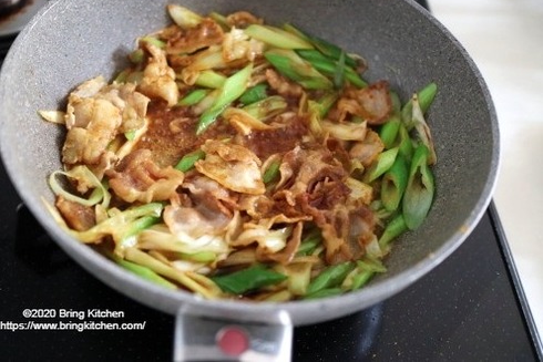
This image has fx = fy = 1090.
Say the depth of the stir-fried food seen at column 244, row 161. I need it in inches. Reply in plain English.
The camera sees the stir-fried food seen at column 244, row 161 at a depth of 23.0 in.
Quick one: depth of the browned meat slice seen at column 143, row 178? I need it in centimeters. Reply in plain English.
From where the picture was taken, the browned meat slice seen at column 143, row 178 is about 57.6 cm away.
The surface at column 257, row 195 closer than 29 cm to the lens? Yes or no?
no
